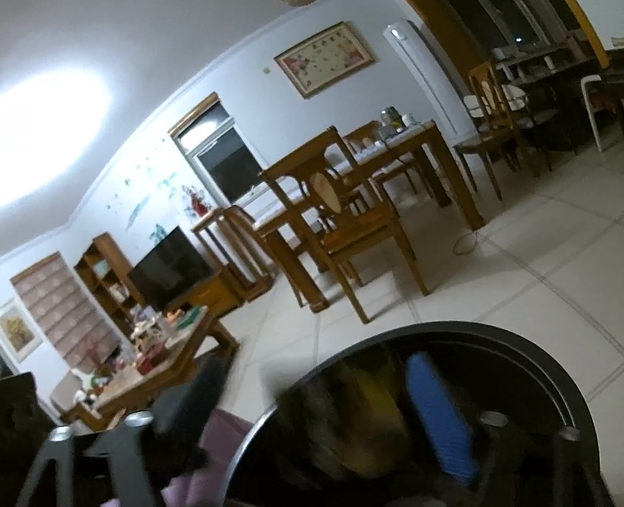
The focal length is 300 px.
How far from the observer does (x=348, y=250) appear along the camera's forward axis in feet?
5.33

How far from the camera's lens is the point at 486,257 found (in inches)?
60.52

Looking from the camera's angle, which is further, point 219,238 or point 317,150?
point 219,238

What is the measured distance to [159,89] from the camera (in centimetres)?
309.9

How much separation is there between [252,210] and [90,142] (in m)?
2.55

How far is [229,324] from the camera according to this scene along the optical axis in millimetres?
3277

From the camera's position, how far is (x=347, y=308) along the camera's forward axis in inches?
79.65

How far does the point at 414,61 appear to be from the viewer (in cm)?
276.9

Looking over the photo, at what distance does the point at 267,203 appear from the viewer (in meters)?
3.82

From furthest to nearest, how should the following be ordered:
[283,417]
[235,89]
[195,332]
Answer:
[235,89]
[195,332]
[283,417]

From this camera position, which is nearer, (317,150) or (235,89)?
(317,150)

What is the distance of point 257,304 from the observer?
330.5cm

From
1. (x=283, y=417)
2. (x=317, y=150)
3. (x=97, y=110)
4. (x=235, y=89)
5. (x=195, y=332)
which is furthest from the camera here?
(x=235, y=89)

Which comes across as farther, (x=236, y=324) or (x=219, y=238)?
(x=219, y=238)

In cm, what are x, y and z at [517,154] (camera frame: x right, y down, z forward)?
(205.3, -106.5, 236.1)

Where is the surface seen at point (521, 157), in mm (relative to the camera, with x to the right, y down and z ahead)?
(2098, -1040, 2354)

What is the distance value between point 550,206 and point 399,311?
1.29 meters

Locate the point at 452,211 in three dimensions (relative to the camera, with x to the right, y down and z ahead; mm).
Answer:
(1226, -394, 2390)

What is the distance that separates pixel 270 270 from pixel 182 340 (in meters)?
1.94

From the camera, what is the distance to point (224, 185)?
3856 mm

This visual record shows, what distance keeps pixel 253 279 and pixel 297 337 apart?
189.6 cm

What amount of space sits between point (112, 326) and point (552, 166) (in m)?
6.21

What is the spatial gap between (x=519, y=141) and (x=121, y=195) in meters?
5.03
